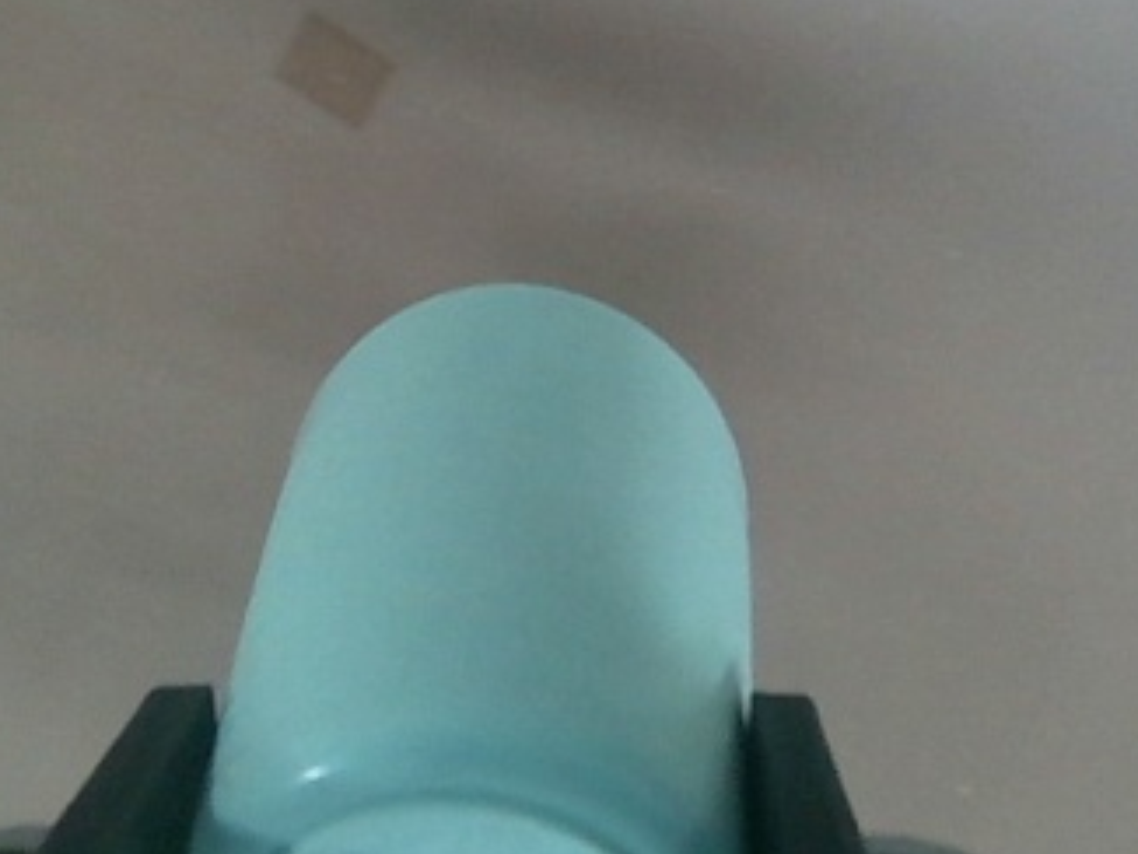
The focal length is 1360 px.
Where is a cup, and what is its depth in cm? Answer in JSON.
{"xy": [467, 852], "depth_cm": 12.4}
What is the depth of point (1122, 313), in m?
0.382
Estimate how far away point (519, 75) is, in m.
0.382
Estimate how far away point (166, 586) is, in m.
0.452
